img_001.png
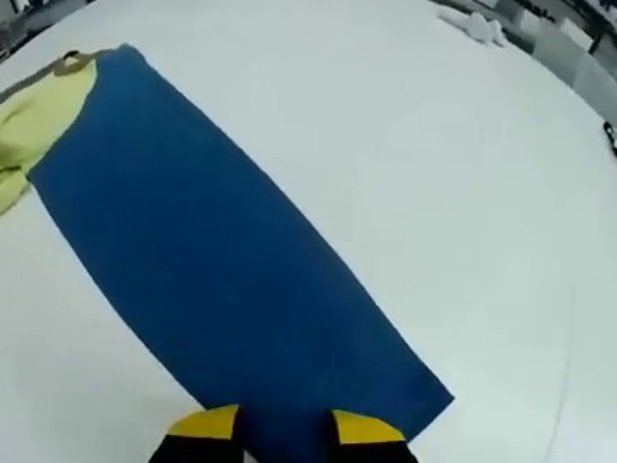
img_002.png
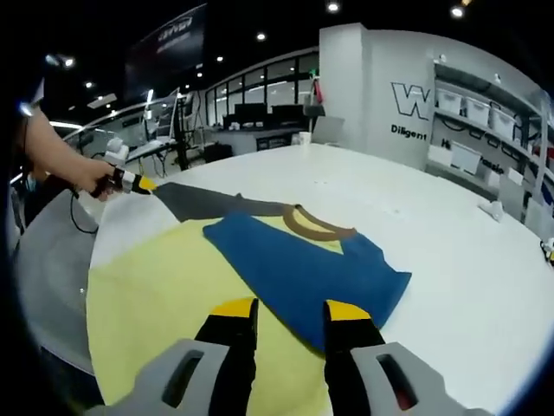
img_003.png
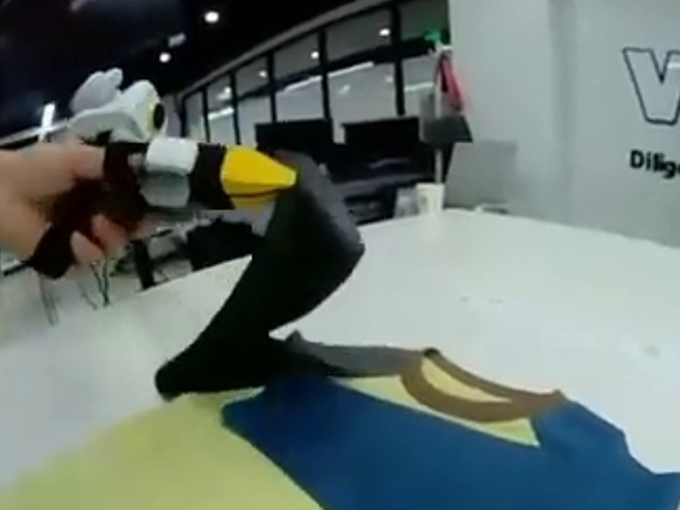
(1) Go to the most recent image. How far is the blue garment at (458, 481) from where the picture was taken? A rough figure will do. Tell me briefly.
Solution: 22 cm or so.
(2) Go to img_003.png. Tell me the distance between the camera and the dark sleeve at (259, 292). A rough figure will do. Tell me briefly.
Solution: Close to 33 cm.
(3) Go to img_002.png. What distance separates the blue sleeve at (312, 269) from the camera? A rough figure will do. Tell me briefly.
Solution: The blue sleeve at (312, 269) sits about 23 cm away.
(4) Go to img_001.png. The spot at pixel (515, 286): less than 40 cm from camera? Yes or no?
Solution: yes
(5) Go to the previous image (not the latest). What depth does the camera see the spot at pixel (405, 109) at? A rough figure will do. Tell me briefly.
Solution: Roughly 175 cm.
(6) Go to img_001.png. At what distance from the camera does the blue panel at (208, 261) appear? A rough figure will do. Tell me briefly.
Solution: 14 cm, roughly.
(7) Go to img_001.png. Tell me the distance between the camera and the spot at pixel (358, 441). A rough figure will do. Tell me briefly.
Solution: It's 8 cm away.
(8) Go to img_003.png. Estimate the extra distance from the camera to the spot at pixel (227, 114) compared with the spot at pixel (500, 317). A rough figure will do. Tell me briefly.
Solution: Estimated 562 cm.
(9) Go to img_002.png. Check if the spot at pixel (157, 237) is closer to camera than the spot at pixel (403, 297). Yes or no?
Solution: no
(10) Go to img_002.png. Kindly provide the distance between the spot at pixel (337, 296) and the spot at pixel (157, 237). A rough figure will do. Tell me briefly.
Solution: The distance is about 32 cm.
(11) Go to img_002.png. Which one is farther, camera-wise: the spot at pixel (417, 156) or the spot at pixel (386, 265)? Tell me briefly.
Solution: The spot at pixel (417, 156) is deeper.
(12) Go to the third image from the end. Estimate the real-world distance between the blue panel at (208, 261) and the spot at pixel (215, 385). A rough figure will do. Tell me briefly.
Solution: About 6 cm apart.
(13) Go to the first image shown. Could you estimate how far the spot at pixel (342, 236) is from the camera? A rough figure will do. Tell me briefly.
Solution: Approximately 16 cm.
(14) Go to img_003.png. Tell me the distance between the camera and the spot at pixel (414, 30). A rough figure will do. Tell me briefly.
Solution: The camera is 369 cm from the spot at pixel (414, 30).
